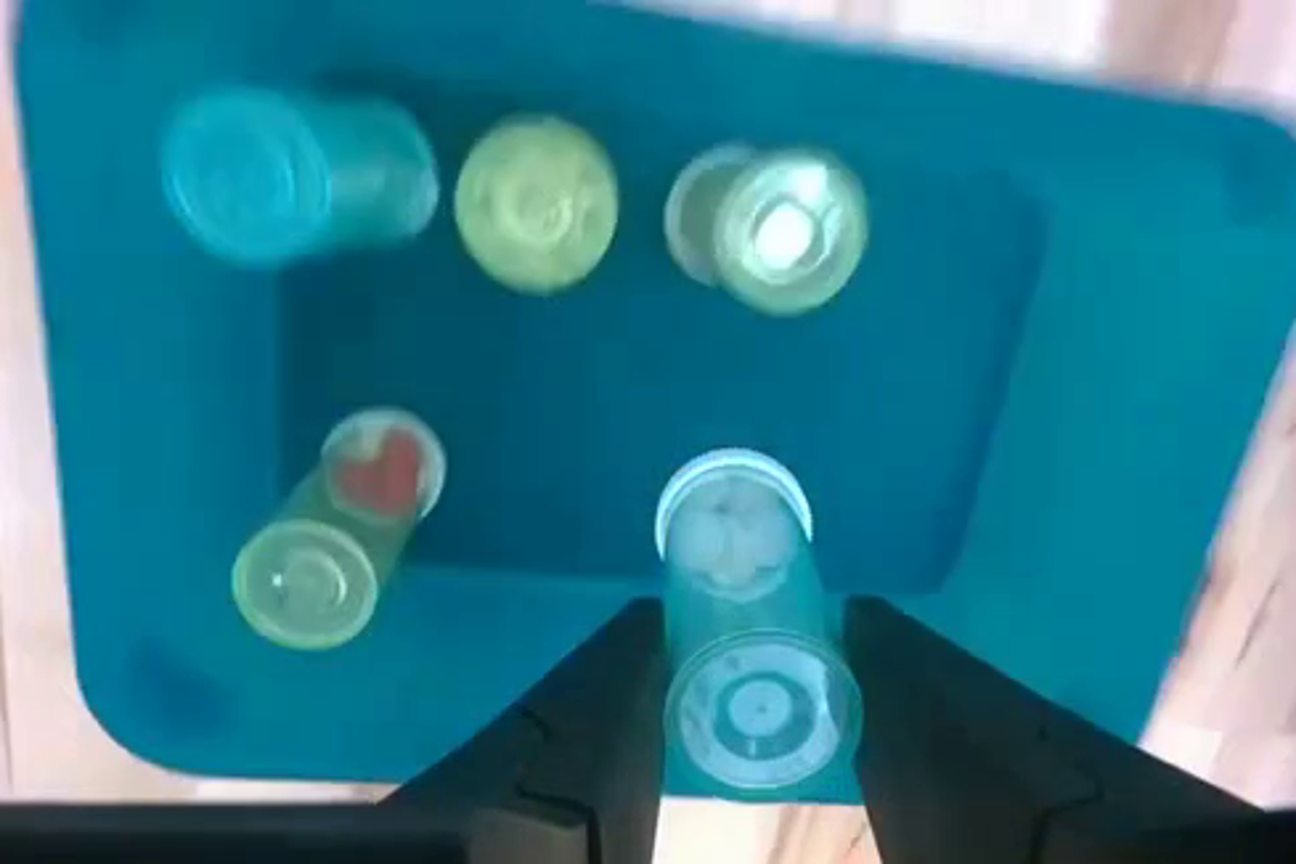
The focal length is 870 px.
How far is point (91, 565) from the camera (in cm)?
13.0
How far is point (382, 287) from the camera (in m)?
0.18
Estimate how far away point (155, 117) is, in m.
0.12
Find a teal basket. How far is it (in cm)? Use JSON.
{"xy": [1003, 406], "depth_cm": 20.7}
